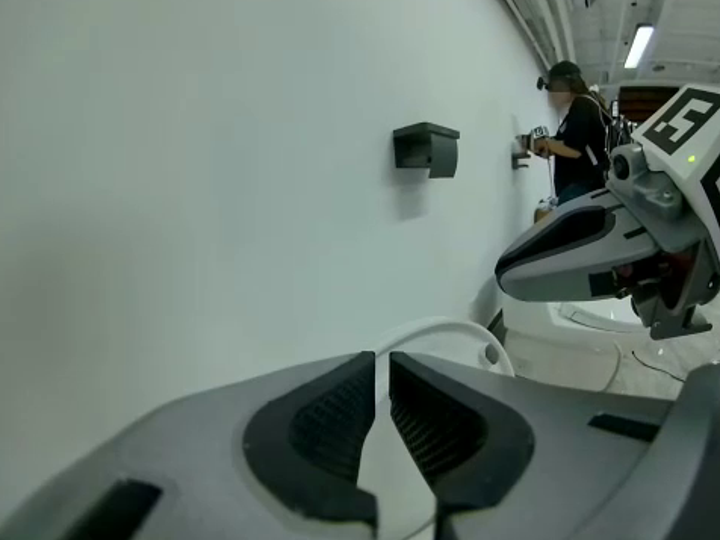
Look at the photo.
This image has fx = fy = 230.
Work out how far the black box is from the camera's viewpoint. Answer in cm. I'd say 51.8 cm.
How much is the width of the black box, in cm? That'd be about 10.8 cm.
